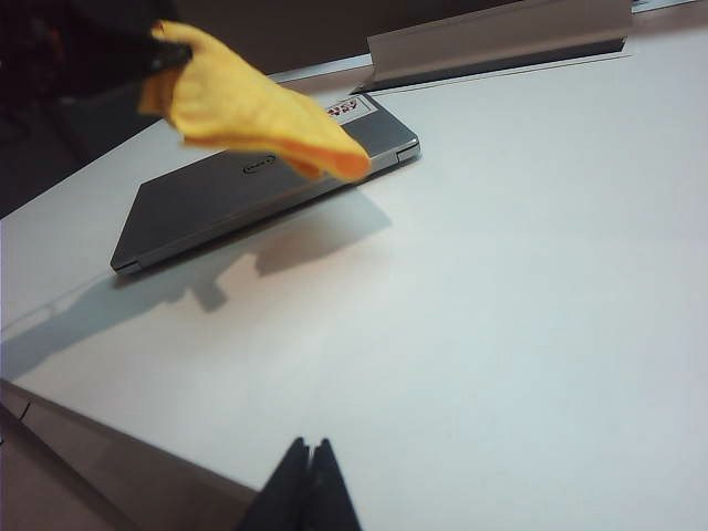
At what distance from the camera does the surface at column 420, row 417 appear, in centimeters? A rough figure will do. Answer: I'd say 26 cm.
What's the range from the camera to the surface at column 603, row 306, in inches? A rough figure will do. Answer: Estimated at 11 in.
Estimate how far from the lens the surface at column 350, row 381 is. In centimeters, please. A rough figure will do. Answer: It's about 29 cm away.
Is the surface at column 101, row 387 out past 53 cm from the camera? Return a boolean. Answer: False
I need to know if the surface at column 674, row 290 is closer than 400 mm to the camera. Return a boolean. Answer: True
